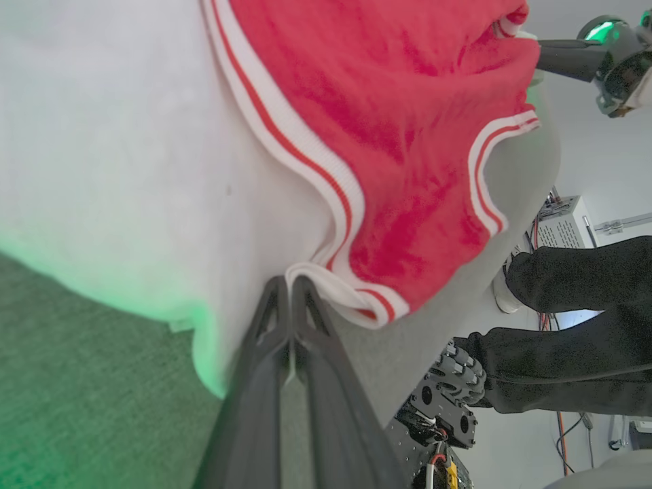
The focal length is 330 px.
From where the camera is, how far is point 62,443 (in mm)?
78

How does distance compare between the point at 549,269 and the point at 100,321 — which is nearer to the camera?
the point at 100,321

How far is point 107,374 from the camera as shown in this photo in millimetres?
86

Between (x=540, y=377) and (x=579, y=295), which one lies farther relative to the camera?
(x=579, y=295)

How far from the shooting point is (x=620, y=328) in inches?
21.18

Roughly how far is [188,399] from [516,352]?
642 millimetres

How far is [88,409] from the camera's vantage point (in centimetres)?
8.2

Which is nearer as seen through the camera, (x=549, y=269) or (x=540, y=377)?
(x=540, y=377)

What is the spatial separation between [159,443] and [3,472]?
38mm

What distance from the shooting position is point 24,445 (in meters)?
0.072

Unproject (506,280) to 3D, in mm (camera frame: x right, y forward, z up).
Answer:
(541, 1068, -107)

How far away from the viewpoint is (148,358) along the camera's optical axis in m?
0.094

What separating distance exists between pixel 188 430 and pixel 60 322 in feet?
0.169

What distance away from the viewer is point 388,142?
0.514 feet

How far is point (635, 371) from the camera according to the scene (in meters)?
0.534

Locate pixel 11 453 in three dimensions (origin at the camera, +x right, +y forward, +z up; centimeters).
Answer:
(-7.4, 7.0, -5.0)

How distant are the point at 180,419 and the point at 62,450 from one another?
3.2cm

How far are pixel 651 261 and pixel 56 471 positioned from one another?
3.675 ft

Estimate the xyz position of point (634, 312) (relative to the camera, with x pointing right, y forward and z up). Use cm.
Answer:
(45.6, 52.7, -10.1)

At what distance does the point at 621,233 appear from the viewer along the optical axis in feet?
5.160

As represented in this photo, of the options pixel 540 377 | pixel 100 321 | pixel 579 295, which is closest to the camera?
pixel 100 321

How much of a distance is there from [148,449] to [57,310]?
0.049 metres

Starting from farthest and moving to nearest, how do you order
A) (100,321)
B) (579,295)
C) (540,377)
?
(579,295) > (540,377) > (100,321)
